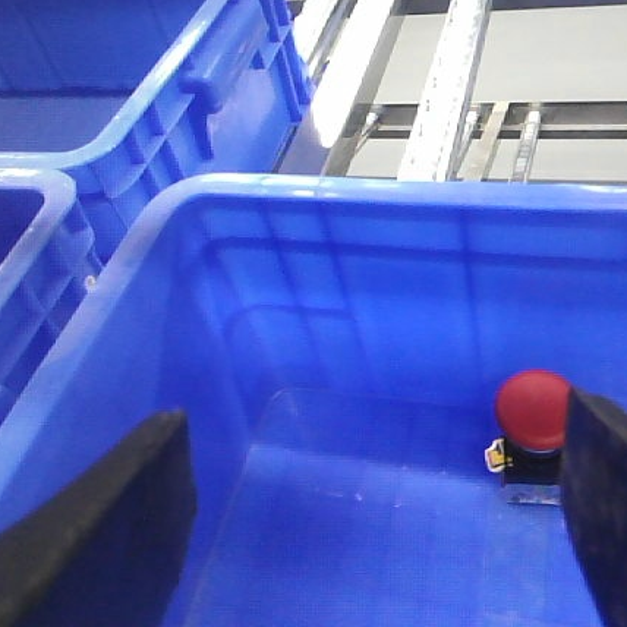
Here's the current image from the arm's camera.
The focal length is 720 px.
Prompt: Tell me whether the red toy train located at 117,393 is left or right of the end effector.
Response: I don't see the red toy train anywhere in the frame.

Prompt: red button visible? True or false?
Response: true

